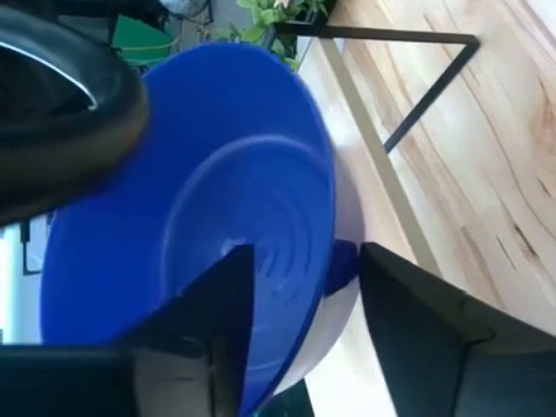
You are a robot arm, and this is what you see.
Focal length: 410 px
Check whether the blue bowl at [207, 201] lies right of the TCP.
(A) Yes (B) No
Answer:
B
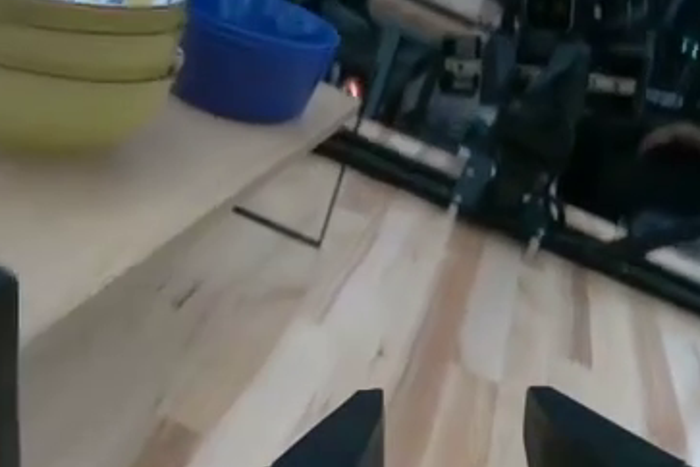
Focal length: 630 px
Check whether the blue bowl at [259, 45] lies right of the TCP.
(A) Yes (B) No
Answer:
B
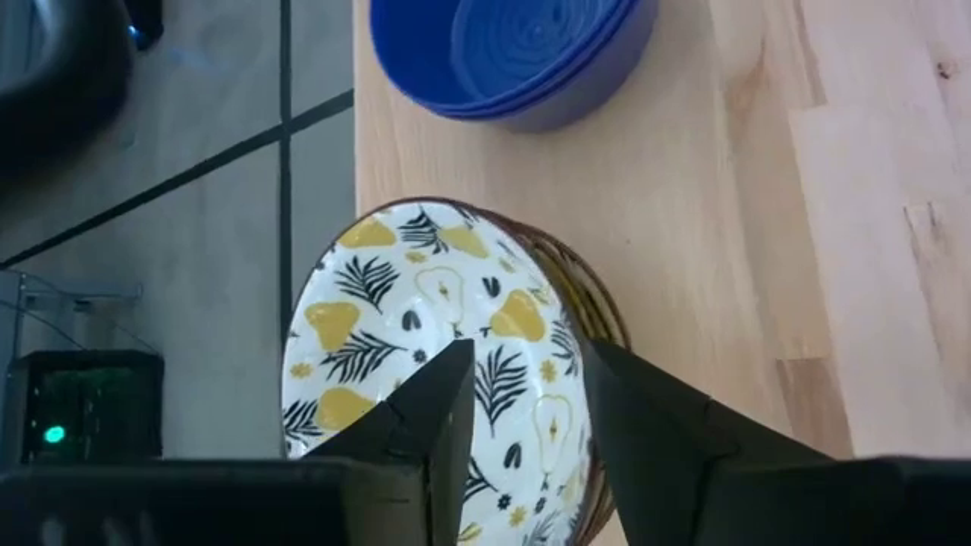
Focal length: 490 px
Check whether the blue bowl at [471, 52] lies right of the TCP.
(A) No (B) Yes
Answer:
A
